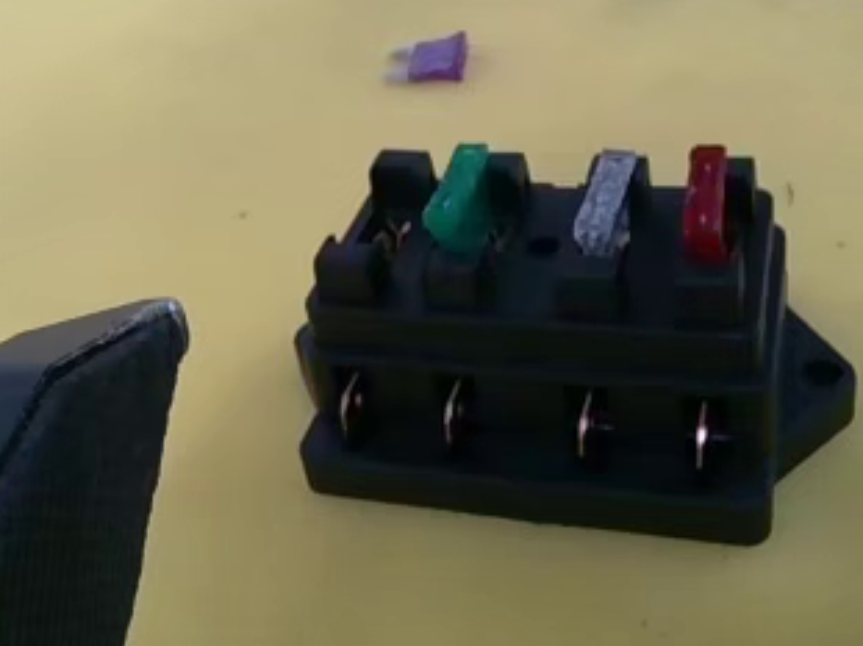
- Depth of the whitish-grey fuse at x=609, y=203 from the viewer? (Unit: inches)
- around 5.7 in
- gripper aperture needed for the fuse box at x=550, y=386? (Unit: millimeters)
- around 50 mm
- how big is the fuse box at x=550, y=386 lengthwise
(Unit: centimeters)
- around 7.6 cm
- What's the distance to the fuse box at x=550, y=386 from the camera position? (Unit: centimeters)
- around 14.6 cm
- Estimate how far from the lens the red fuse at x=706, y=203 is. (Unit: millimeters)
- around 139 mm
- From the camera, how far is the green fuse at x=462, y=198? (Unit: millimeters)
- around 149 mm
